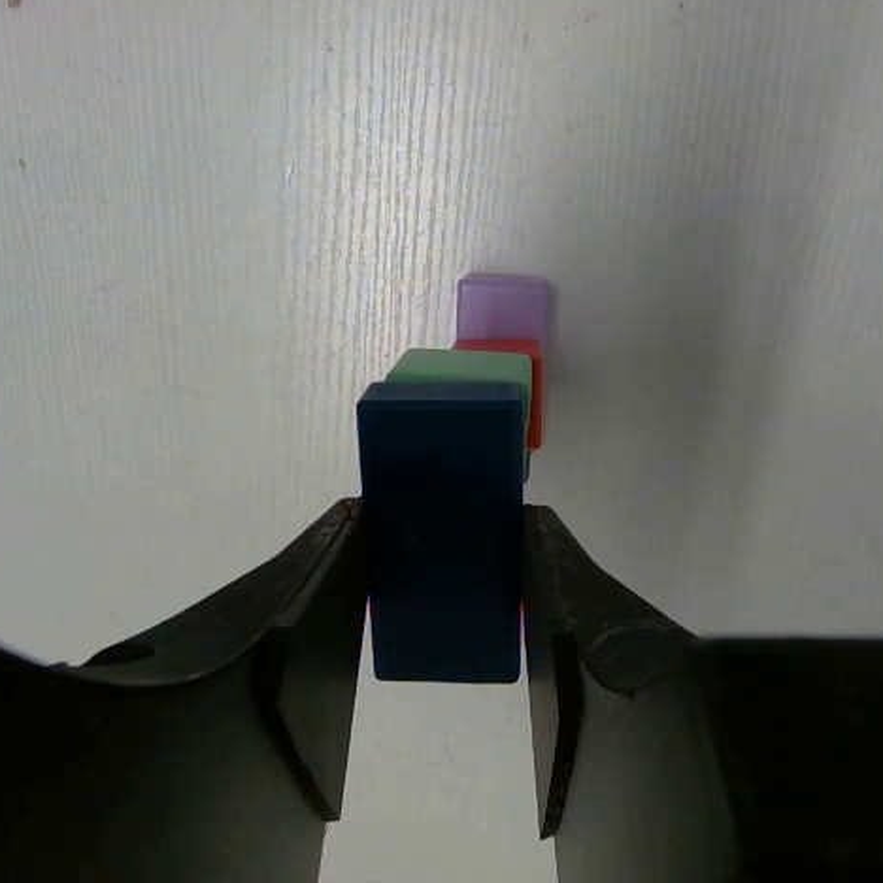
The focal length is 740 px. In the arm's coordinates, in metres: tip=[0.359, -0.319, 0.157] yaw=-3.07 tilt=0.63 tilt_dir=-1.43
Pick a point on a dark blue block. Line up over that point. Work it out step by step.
Dark blue block: at (442, 444)
Spot straight below the gripper: (445, 520)
Offset right in the picture: about 0.000 m
Offset up in the picture: about 0.018 m
Picture right, in the arm's axes = (cos(yaw), sin(yaw)) = (cos(-3.07), sin(-3.07)) = (-0.997, -0.072)
Picture up, in the arm's axes = (-sin(yaw), cos(yaw)) = (0.072, -0.997)
Move = offset right * picture right + offset up * picture up = 0.000 * (-0.997, -0.072) + 0.018 * (0.072, -0.997) = (0.001, -0.018) m
Target = tip + move = (0.359, -0.319) + (0.001, -0.018) = (0.360, -0.337) m
Distance to move = sqrt(0.001^2 + (-0.018)^2) = 0.018 m
Lined up already (within 0.02 m)? 0.018 < 0.02, so yes
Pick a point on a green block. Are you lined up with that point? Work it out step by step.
Green block: at (421, 365)
Spot straight below the gripper: (445, 520)
Offset right in the picture: about -0.006 m
Offset up in the picture: about 0.029 m
Picture right, in the arm's axes = (cos(yaw), sin(yaw)) = (cos(-3.07), sin(-3.07)) = (-0.997, -0.072)
Picture up, in the arm's axes = (-sin(yaw), cos(yaw)) = (0.072, -0.997)
Move = offset right * picture right + offset up * picture up = -0.006 * (-0.997, -0.072) + 0.029 * (0.072, -0.997) = (0.008, -0.028) m
Target = tip + move = (0.359, -0.319) + (0.008, -0.028) = (0.367, -0.347) m
Distance to move = sqrt(0.008^2 + (-0.028)^2) = 0.029 m
Lined up (within 0.02 m)? 0.029 >= 0.02, so no
